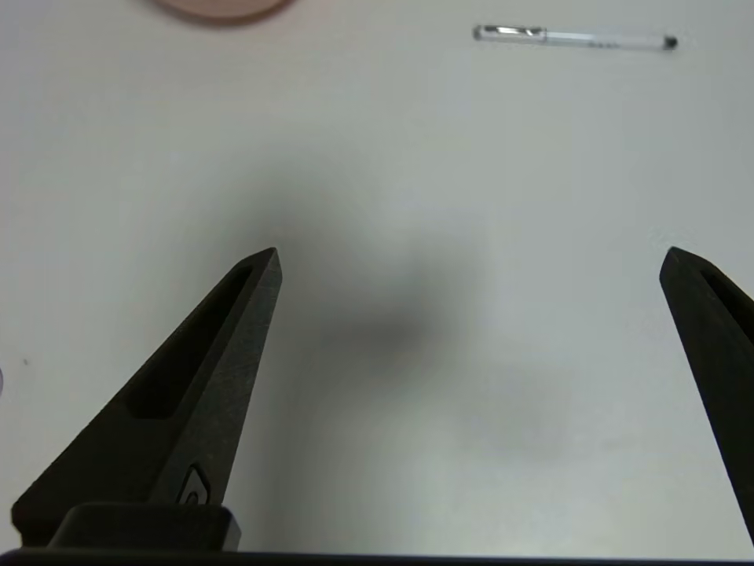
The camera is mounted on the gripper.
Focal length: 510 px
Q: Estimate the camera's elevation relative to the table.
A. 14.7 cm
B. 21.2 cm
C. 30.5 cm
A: C
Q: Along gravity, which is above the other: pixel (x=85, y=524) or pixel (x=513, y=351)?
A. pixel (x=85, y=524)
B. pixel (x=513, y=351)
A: A
